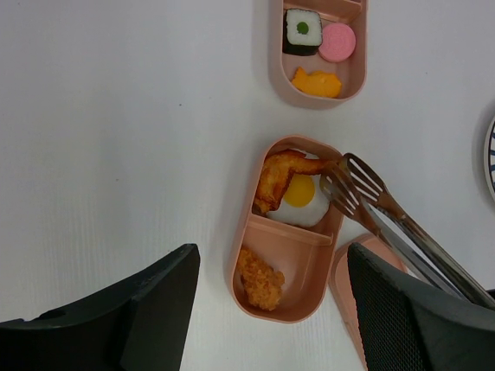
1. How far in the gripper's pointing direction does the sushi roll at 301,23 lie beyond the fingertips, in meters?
Approximately 0.303 meters
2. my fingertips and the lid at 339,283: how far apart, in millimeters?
Approximately 270 millimeters
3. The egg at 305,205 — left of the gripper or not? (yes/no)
No
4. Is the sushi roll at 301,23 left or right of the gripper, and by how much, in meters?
Right by 0.032 meters
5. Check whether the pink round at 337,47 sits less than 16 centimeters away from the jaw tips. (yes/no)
No
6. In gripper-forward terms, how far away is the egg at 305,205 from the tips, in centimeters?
Approximately 16.5 centimeters
